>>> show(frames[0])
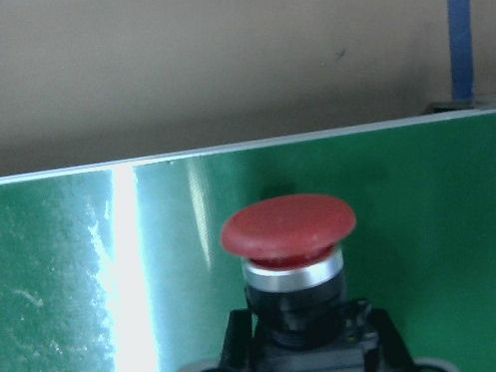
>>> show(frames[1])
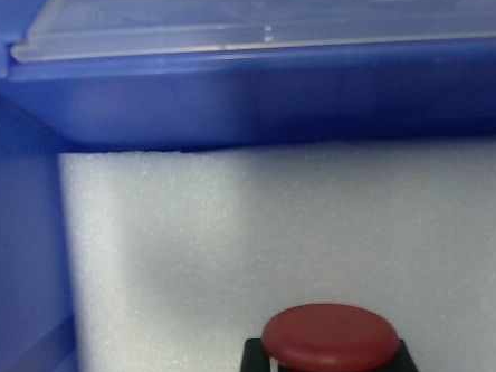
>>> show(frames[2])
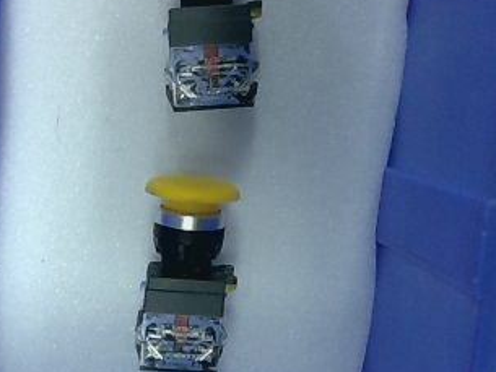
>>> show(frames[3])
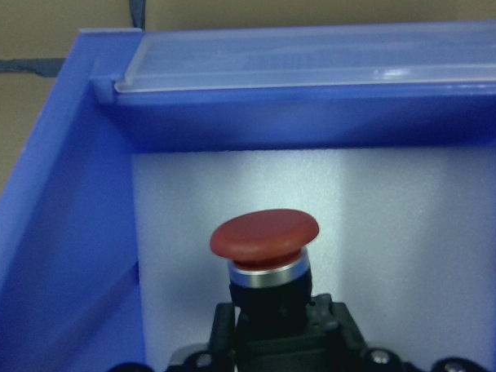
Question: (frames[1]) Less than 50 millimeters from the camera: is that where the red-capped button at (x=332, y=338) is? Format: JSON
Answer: {"result": false}

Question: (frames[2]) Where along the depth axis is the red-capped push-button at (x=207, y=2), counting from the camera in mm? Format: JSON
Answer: {"result_mm": 294}

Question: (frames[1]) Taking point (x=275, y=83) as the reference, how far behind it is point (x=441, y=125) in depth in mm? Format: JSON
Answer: {"result_mm": 23}

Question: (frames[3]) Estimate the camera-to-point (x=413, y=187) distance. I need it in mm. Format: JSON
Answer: {"result_mm": 178}

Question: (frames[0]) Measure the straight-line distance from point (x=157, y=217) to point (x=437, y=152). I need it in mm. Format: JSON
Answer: {"result_mm": 100}

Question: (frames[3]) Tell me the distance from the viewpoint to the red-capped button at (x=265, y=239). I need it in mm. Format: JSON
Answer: {"result_mm": 138}

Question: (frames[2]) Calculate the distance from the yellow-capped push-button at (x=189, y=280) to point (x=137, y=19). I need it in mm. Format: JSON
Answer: {"result_mm": 112}

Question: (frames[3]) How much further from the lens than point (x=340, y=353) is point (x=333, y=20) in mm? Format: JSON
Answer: {"result_mm": 72}

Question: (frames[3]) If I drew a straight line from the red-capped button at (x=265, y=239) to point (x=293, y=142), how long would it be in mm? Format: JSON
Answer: {"result_mm": 55}

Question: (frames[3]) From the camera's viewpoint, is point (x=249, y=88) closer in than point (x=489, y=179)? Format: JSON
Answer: {"result": true}

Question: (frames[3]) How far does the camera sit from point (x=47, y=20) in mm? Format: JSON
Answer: {"result_mm": 205}

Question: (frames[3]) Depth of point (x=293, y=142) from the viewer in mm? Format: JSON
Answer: {"result_mm": 174}

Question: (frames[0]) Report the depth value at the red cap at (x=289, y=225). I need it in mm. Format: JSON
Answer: {"result_mm": 143}

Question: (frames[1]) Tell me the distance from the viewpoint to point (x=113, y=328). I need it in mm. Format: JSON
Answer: {"result_mm": 170}

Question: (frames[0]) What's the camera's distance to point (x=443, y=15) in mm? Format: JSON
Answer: {"result_mm": 210}

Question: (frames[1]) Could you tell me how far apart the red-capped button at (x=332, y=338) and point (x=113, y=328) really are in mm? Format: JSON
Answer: {"result_mm": 76}

